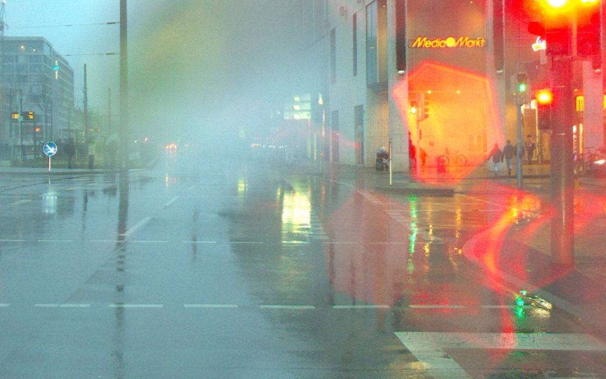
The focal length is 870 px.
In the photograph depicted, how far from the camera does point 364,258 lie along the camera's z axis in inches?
2043

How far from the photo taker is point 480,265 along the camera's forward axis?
1127 centimetres

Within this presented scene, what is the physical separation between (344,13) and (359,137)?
25.6 ft

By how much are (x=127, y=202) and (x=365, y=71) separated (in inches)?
639

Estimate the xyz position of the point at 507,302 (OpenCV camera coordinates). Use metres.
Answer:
(1.96, 1.03, 8.62)

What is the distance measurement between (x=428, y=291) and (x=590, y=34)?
40.6 meters

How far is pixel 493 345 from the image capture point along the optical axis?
675 cm

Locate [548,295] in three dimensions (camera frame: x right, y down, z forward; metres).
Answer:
(2.44, 1.00, 8.97)

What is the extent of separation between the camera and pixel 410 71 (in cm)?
4909

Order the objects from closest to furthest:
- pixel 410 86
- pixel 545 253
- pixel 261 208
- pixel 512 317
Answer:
pixel 512 317
pixel 545 253
pixel 410 86
pixel 261 208

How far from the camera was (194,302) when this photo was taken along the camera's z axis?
26.7 feet

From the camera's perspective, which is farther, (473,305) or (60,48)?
(60,48)

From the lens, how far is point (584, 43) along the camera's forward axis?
153ft

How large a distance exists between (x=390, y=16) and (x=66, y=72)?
1740 cm

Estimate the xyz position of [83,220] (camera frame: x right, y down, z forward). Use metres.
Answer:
(-9.94, 1.34, 38.81)

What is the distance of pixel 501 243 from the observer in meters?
13.1

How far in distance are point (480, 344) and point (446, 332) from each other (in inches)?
13.4

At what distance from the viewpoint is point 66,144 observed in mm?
38545

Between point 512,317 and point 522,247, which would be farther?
point 522,247

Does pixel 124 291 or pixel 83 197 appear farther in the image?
pixel 83 197

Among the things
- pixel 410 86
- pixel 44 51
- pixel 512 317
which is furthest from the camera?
pixel 410 86

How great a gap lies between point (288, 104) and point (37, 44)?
71.9 ft

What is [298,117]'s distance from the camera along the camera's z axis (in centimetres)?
5675
